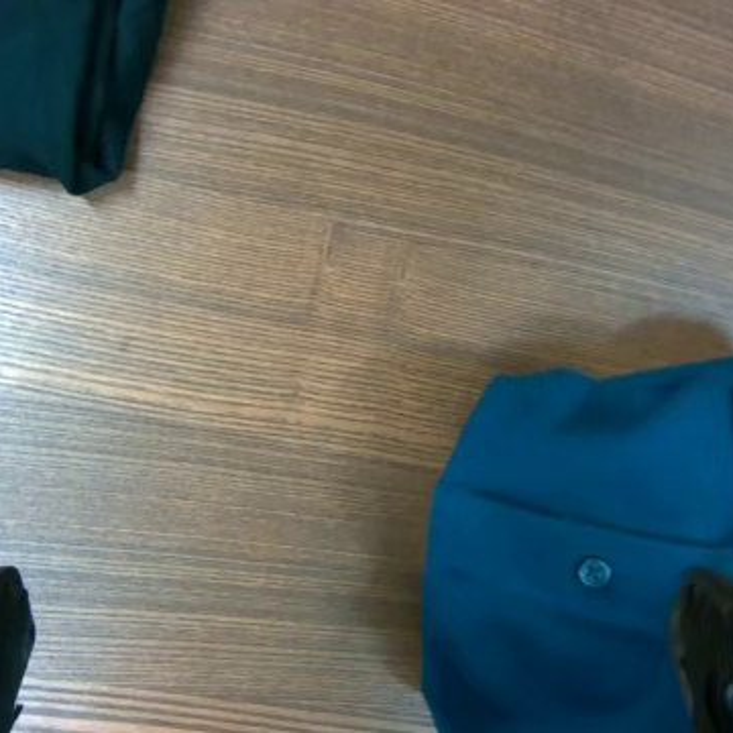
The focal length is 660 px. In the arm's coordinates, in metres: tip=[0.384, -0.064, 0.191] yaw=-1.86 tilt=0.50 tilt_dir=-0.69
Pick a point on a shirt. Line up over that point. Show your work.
Shirt: at (619, 550)
Going straight down, the gripper lands at: (256, 445)
Offset right in the picture ≈ 0.145 m
Offset up in the picture ≈ -0.039 m
Picture right, in the arm's axes = (cos(yaw), sin(yaw)) = (cos(-1.86), sin(-1.86)) = (-0.285, -0.958)
Picture up, in the arm's axes = (-sin(yaw), cos(yaw)) = (0.958, -0.285)
Move = offset right * picture right + offset up * picture up = 0.145 * (-0.285, -0.958) + (-0.039) * (0.958, -0.285) = (-0.079, -0.128) m
Target = tip + move = (0.384, -0.064) + (-0.079, -0.128) = (0.305, -0.192) m
Distance to move = sqrt((-0.079)^2 + (-0.128)^2) = 0.150 m
Lined up to begin with (within 0.02 m)? 0.150 >= 0.02, so no
